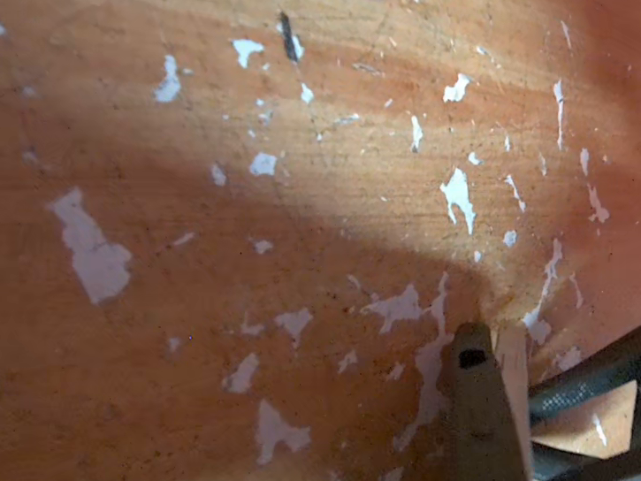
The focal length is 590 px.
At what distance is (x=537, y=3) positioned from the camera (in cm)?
19.0

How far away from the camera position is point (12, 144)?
0.118m

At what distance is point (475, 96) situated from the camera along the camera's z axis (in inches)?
6.98

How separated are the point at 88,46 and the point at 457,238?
0.336ft

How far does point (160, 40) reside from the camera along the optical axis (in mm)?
129

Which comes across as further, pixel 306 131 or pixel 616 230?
pixel 616 230

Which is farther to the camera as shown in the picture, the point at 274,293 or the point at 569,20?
the point at 569,20

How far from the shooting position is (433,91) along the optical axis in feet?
0.550

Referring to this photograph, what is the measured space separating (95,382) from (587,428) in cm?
18.5

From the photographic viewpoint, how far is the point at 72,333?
0.408 ft

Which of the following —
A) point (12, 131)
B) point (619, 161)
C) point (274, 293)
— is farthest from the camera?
point (619, 161)

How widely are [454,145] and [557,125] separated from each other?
2.09 inches

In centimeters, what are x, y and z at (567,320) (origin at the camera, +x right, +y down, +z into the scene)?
(9.4, 2.8, 21.2)

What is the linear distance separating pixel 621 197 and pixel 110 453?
20.1cm

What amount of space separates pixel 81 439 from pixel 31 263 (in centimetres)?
3.2

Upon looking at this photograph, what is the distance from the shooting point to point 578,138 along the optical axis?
208 mm

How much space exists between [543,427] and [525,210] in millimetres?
77

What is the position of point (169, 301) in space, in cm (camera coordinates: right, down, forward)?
(-2.8, 1.2, 13.3)

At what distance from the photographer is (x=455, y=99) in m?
0.173

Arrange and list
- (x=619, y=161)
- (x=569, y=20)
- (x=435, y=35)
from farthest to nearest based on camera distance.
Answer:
1. (x=619, y=161)
2. (x=569, y=20)
3. (x=435, y=35)

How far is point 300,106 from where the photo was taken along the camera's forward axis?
0.480ft

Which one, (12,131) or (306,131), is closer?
(12,131)

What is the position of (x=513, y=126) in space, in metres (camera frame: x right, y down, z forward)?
(0.064, -0.035, 0.188)
